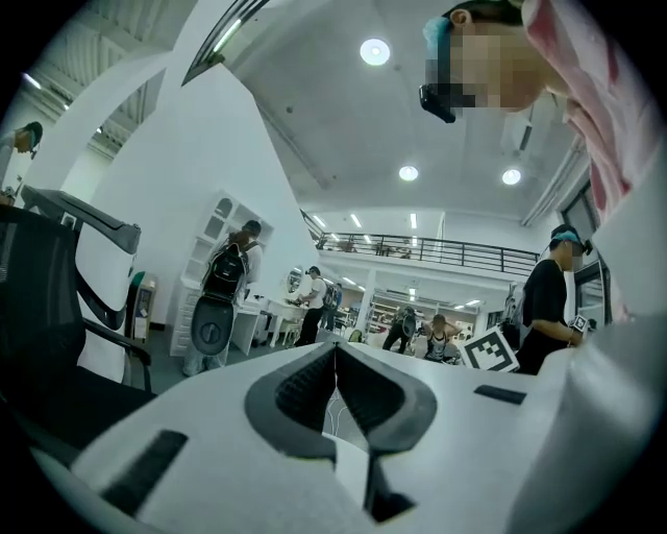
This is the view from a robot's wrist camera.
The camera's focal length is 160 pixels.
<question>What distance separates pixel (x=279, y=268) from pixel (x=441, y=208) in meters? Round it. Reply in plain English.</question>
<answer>Straight-line distance, pixel (x=279, y=268) to pixel (x=441, y=208): 5.4 m.</answer>
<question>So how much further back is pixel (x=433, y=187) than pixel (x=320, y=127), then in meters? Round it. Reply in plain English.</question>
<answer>Pixel (x=433, y=187) sits deeper in the scene than pixel (x=320, y=127), by 0.7 m.</answer>
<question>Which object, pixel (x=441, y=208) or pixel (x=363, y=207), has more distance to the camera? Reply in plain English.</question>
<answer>Between pixel (x=363, y=207) and pixel (x=441, y=208), the one that lies farther from the camera is pixel (x=363, y=207).</answer>
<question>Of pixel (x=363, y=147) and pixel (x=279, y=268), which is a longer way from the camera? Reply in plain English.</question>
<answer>Between pixel (x=363, y=147) and pixel (x=279, y=268), the greater distance from the camera belongs to pixel (x=363, y=147).</answer>
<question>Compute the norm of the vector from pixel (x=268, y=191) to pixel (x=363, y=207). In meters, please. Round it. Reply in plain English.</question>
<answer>The real-world distance between pixel (x=268, y=191) and pixel (x=363, y=207) is approximately 4.4 m.</answer>
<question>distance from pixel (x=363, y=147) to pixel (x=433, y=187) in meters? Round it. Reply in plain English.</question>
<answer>The vector from pixel (x=363, y=147) to pixel (x=433, y=187) has a length of 2.8 m.</answer>
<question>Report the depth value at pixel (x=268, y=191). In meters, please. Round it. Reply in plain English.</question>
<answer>The camera sees pixel (x=268, y=191) at a depth of 2.3 m.</answer>
